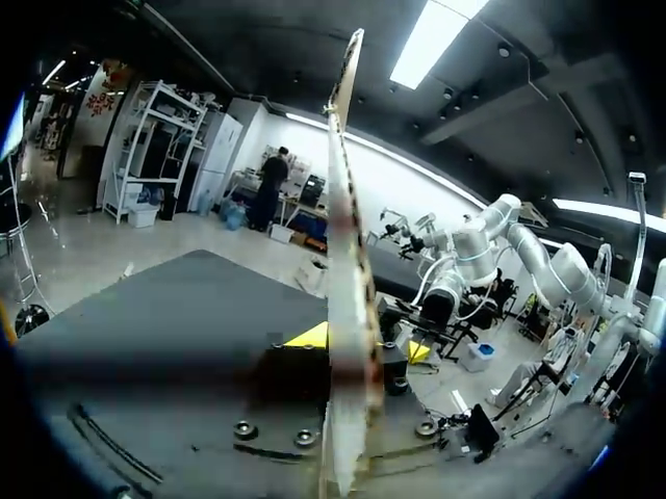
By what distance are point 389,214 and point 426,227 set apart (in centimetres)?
267.9

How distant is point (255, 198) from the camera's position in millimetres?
4059

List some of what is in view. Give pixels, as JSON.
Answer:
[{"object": "sheet", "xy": [349, 313]}]

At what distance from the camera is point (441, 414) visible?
1142 mm

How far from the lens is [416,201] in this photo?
4761 millimetres

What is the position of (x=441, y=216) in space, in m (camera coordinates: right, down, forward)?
(2.570, -0.656, 4.823)

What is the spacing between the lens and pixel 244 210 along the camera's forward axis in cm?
351.5

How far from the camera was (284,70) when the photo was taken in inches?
128.79

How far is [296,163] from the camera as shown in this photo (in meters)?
4.644

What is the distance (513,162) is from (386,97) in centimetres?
280.9

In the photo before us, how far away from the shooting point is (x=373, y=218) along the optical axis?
4800 millimetres

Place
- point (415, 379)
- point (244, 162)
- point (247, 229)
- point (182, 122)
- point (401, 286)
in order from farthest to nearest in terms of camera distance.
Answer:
1. point (244, 162)
2. point (247, 229)
3. point (182, 122)
4. point (415, 379)
5. point (401, 286)

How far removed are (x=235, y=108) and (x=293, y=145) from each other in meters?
1.657

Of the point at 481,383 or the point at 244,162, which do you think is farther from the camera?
the point at 244,162

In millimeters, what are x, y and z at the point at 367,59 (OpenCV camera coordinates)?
(483, -2699, 2349)

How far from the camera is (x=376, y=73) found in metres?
2.650

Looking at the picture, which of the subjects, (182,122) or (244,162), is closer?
(182,122)

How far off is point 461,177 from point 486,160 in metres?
0.773
